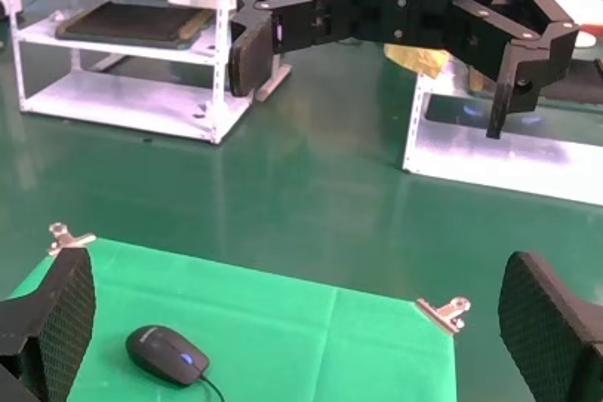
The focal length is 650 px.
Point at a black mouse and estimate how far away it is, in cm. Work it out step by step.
Pixel: (168, 353)
Endpoints: (131, 334), (203, 375)
Span in the image = √((203 - 131)² + (375 - 334)²) = 83 px
Real span ≈ 10.0 cm
Depth = focal length · real span / span in the image = 650 · 10.0 / 83 = 78.3 cm
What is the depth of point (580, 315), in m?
0.128
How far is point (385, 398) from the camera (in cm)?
74.5
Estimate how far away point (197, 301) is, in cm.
86.8
